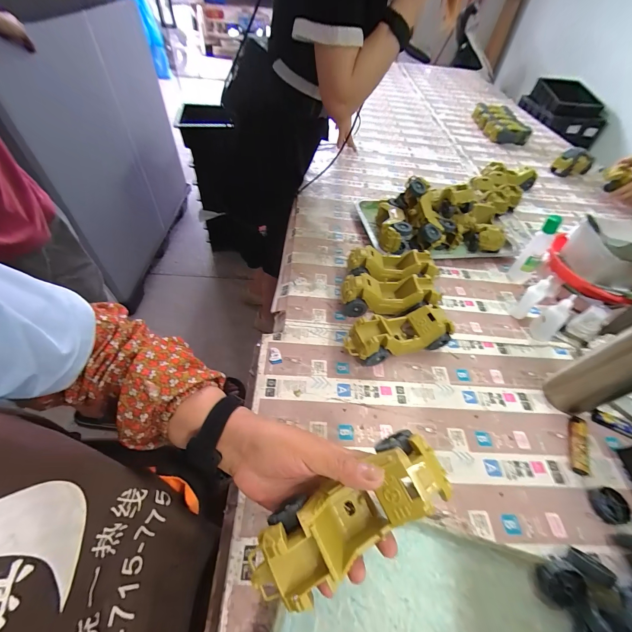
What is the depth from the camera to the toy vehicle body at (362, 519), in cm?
24.1
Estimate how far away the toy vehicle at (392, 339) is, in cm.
45.7
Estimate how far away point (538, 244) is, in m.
0.570
